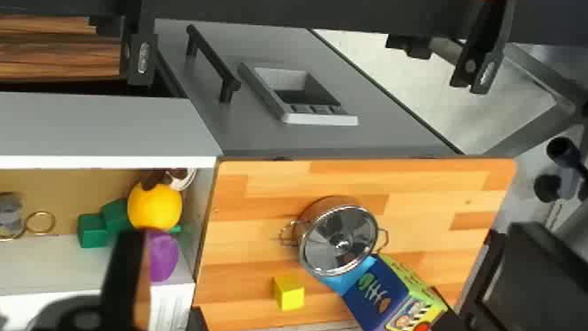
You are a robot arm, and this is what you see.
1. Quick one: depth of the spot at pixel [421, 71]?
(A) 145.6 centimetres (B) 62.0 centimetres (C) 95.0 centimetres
(A) 145.6 centimetres
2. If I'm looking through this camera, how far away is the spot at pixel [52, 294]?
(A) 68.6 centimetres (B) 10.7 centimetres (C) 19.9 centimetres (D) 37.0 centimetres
(A) 68.6 centimetres
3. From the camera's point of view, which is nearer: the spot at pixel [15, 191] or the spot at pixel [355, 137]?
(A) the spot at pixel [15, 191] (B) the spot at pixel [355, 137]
(A) the spot at pixel [15, 191]
